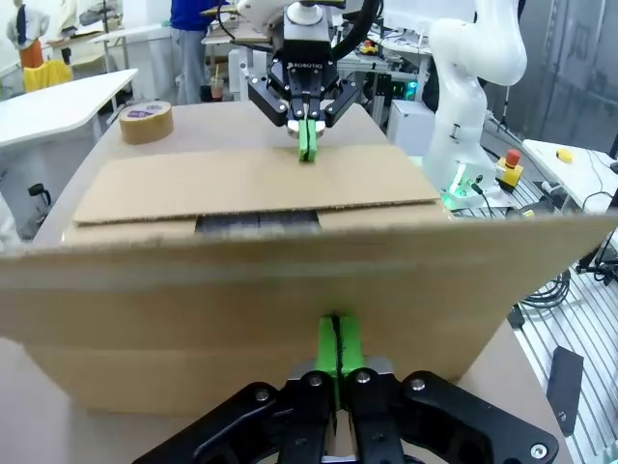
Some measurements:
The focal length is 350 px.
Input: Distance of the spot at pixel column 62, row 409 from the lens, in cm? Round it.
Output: 23 cm.
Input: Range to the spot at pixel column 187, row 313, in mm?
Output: 137 mm.
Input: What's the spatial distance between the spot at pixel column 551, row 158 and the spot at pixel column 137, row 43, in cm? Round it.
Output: 337 cm.
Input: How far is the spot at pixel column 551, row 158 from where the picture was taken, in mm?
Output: 860 mm.
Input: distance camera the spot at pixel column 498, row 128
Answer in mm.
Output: 3295 mm.
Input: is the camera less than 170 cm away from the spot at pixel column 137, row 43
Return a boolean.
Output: False
